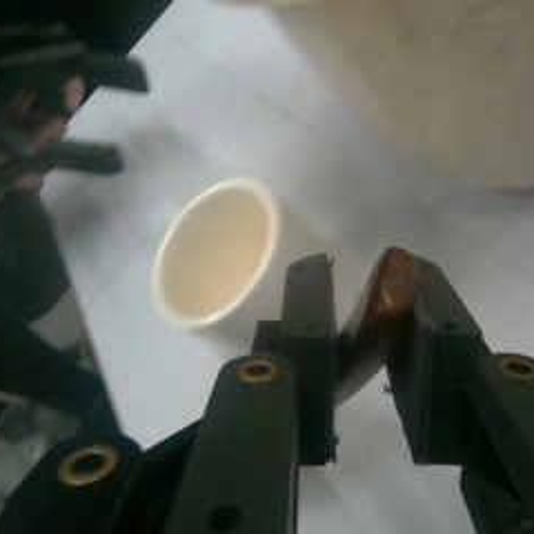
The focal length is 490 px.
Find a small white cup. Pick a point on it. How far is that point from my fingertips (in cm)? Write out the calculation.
Where the fingertips would meet: pixel (353, 294), depth ≈ 11.2 cm
Small white cup: pixel (234, 239), depth ≈ 21.9 cm
Forward = object depth − fingertip depth = 21.9 − 11.2 = 10.7 cm
Right of the fingertips ≈ -4.5 cm
Down from the fingertips ≈ -1.9 cm
Straight-line distance = √(forward² + right² + down²) = √(10.7² + (-4.5)² + (-1.9)²) = 11.8 cm
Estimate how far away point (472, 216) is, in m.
0.210
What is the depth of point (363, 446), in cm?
19.5
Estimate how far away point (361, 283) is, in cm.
22.4
